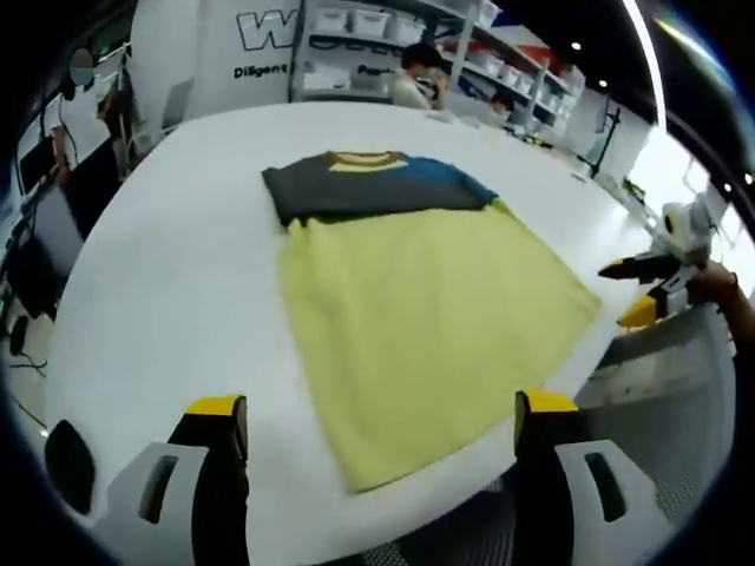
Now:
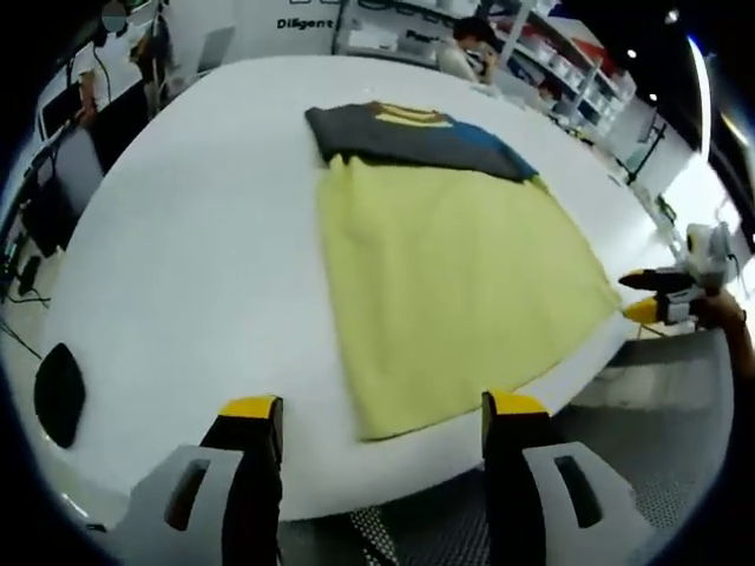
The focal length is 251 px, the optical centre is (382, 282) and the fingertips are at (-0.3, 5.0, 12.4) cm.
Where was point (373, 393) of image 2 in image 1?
[353, 448]
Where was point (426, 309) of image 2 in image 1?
[396, 361]
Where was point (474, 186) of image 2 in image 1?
[434, 225]
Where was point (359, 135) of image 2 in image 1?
[314, 193]
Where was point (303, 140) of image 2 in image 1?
[262, 205]
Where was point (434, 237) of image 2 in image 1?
[397, 288]
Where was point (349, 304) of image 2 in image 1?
[321, 369]
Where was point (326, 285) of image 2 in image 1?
[296, 353]
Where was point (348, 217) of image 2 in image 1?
[309, 280]
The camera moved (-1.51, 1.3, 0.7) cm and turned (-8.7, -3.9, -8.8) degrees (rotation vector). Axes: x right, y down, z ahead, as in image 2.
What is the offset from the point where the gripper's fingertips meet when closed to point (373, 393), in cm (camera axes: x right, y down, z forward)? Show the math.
Same point in image 1: (353, 448)
Lens distortion: too large to triangulate
Estimated depth ≈ 13.2 cm
Right of the camera ≈ -0.5 cm
Down from the camera ≈ 6.2 cm
Offset = (right, down, depth) − fingertips = (-0.5, 6.2, 13.2) − (-0.3, 5.0, 12.4) = (-0.2, 1.2, 0.8) cm
If I closed now, would that point be between the fingertips? maybe
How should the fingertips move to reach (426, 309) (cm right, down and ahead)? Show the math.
Same point in image 1: (396, 361)
Lens distortion: small
Corrected for the turn = (396, 361) rotated by (8.7, 3.9, 8.8) degrees = (403, 324)
Disparity in x = 403 − 426 = -23 px
Pixels from centre = 403 − 382 = 21 px
Depth = (focal length × move right − pixels from centre × move ahead) ÷ disparity = (251 × (-1.51) − 21 × 0.7) ÷ (-23) = (-379.01 − 14.7) ÷ (-23) = -393.71 ÷ (-23) = 17.1 cm
Right of the camera = (x − centre x) × depth ÷ focal length = (426 − 382) × 17.1 ÷ 251 = 3.0 cm
Down from the camera = (y − centre y) × depth ÷ focal length = (309 − 282) × 17.1 ÷ 251 = 1.8 cm
Offset = (right, down, depth) − fingertips = (3.0, 1.8, 17.1) − (-0.3, 5.0, 12.4) = (3.3, -3.2, 4.7) cm
If I closed now, would that point be between the fingertips? no
